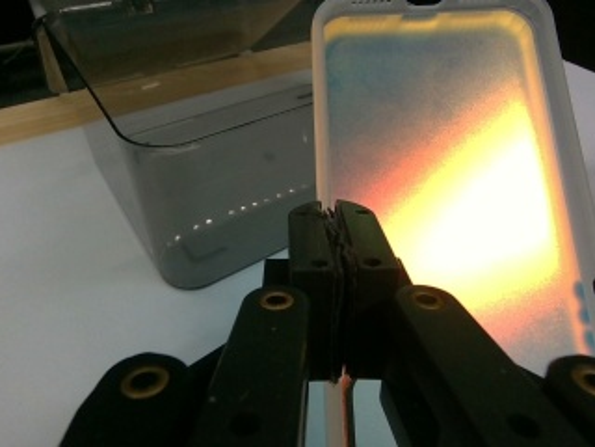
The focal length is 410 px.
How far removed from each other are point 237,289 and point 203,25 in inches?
8.60

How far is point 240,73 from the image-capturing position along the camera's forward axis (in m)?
0.407

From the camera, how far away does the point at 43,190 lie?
0.273 m

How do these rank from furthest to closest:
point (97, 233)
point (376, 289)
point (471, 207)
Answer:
point (97, 233) > point (471, 207) > point (376, 289)

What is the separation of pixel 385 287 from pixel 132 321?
0.586ft

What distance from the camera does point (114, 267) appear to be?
9.20 inches

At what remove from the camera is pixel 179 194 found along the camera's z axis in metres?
0.177

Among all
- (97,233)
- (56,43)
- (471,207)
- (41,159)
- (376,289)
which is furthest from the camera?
(41,159)

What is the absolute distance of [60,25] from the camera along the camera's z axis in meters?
0.239

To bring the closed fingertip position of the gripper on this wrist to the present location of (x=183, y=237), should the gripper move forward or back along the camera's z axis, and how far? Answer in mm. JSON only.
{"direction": "forward", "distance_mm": 82}

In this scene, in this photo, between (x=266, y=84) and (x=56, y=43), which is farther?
(x=266, y=84)

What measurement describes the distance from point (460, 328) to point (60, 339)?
0.207 meters

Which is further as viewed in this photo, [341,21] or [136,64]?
[136,64]

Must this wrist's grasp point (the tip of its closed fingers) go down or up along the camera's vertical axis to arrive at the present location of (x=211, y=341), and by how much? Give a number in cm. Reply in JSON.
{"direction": "down", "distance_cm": 5.3}

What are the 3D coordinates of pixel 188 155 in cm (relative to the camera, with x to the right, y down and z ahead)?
(-4.5, -2.8, 16.5)

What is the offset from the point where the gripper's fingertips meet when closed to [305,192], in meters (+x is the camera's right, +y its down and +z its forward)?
(-0.003, -0.025, 0.113)

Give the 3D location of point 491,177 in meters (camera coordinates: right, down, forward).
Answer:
(0.056, -0.013, 0.117)

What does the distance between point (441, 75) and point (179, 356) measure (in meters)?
0.169

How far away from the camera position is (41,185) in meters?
0.277

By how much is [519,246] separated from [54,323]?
0.215 meters

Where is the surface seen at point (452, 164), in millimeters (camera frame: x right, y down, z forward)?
(44, -17, 115)

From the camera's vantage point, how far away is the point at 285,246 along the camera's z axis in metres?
0.249

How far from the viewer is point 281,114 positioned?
0.587ft

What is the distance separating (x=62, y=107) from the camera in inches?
14.42

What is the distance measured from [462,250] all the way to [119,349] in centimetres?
17.0

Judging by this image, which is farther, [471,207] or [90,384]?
[90,384]

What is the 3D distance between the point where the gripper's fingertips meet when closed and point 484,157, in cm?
5.4
